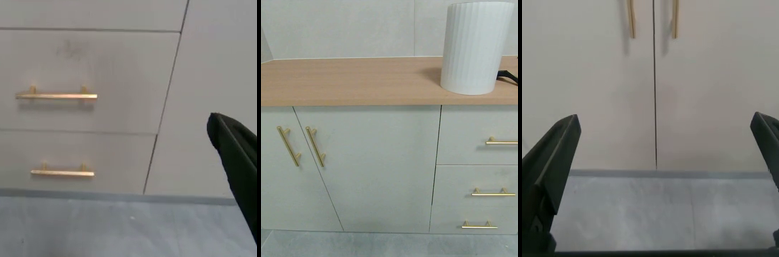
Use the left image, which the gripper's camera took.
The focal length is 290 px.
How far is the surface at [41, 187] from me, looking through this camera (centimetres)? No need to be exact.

77 centimetres.

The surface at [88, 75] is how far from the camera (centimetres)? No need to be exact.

51 centimetres.

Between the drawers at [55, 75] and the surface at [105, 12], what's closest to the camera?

The surface at [105, 12].

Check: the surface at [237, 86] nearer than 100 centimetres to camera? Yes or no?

Yes.

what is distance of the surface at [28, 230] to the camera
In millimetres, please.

684 millimetres.

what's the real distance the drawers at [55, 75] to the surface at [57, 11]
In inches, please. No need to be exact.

5 inches.

